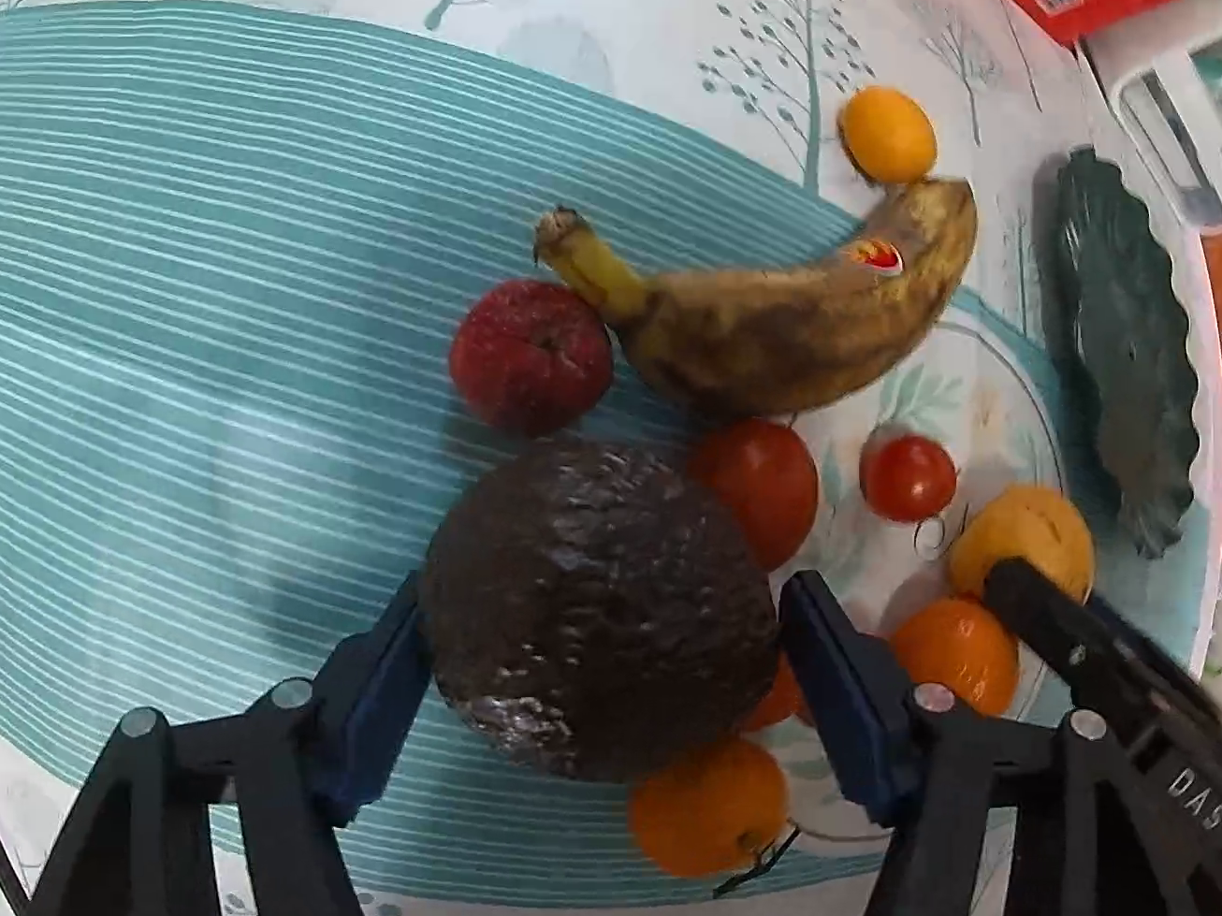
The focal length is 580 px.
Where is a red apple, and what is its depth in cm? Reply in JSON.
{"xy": [530, 355], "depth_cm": 10.6}
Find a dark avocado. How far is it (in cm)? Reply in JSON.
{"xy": [602, 613], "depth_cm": 7.9}
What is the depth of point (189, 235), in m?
0.107
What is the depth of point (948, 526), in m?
0.174
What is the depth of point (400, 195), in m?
0.125
